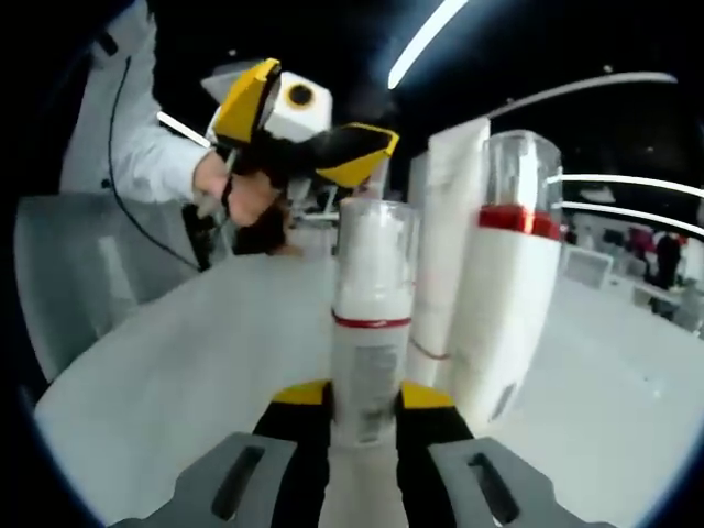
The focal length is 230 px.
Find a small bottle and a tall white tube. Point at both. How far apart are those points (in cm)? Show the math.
Small bottle: pixel (372, 307), depth ~ 7.9 cm
Tall white tube: pixel (512, 252), depth ~ 8.5 cm
Offset across the image ~ 6.3 cm
Depth offset = 8.5 - 7.9 = 0.6 cm
Total distance = sqrt(offset across the image**2 + depth offset**2) = sqrt(6.3**2 + 0.6**2) = 6.3 cm
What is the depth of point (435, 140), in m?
0.15
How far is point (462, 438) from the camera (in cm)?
6.0
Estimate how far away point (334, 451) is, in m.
0.10
